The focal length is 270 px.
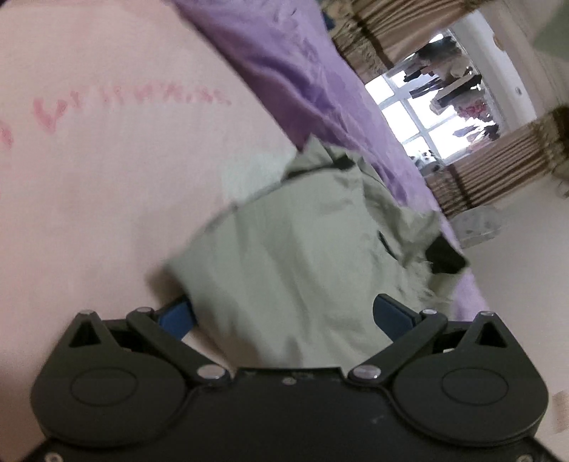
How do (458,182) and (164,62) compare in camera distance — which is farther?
(458,182)

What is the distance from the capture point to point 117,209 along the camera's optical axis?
0.417 ft

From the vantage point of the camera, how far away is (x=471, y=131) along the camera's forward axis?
2664mm

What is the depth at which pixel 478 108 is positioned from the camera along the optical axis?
220.1cm

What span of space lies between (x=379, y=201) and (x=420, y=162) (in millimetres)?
2758

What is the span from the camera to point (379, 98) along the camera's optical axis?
3303 millimetres

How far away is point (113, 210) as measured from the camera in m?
0.125

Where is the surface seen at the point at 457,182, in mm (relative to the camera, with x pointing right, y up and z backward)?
(1561, 486, -2124)

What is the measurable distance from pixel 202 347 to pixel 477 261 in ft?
8.274

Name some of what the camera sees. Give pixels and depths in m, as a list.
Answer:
- purple quilt (295, 71): 0.306 m
- jacket (295, 270): 0.199 m

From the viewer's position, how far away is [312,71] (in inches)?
12.84

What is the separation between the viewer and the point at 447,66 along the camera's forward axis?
205.0 centimetres

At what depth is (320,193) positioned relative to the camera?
10.41 inches

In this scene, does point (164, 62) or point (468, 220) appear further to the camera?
point (468, 220)

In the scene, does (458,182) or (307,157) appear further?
(458,182)

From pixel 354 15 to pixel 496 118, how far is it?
6.534 feet

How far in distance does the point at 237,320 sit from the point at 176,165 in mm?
116

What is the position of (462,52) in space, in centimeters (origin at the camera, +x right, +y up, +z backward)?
(182.6, 195.0, -189.0)
